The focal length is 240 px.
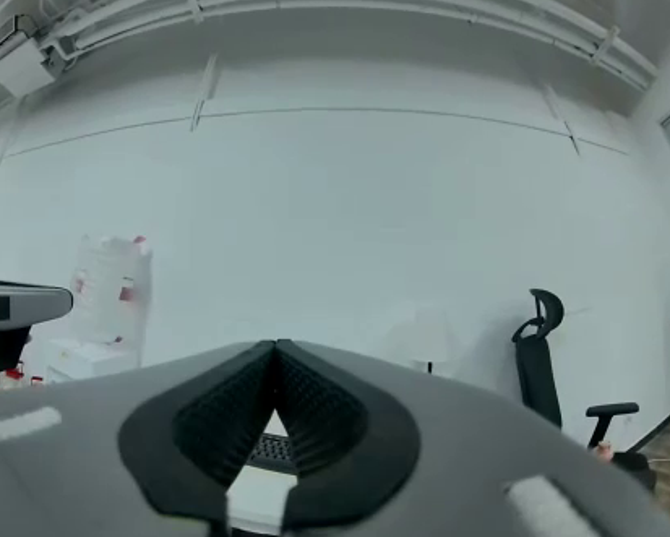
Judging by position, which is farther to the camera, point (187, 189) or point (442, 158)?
point (442, 158)

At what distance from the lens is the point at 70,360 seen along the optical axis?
0.592m

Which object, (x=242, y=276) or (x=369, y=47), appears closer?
(x=242, y=276)

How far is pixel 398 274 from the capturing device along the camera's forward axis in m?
1.057

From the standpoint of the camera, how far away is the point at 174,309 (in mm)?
947

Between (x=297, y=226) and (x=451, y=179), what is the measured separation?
79.9 centimetres

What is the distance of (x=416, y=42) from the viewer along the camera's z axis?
1366mm

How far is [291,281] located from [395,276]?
43.1 centimetres

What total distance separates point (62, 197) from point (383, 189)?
2.001m

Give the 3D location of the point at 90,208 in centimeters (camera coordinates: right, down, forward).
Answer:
(-141.3, -28.7, 95.6)

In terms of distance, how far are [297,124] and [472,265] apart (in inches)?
43.40

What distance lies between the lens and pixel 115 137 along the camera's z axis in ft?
3.392

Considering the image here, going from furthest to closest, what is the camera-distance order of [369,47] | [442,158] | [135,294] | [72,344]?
[369,47] > [442,158] > [135,294] > [72,344]

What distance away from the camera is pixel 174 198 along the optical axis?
1.020 meters

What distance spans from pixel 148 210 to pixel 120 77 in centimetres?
148.4

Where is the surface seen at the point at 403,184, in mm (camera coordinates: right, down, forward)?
(333, -386, 1128)

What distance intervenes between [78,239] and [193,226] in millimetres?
789

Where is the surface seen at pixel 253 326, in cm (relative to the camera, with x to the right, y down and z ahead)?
(-32.0, 24.6, 97.0)

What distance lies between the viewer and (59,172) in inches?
37.60

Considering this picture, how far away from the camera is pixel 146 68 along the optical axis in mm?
1149

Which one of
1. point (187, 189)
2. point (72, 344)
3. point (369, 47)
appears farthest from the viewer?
point (369, 47)

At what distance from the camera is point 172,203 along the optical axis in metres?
1.016

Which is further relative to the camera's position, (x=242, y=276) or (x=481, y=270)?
(x=481, y=270)
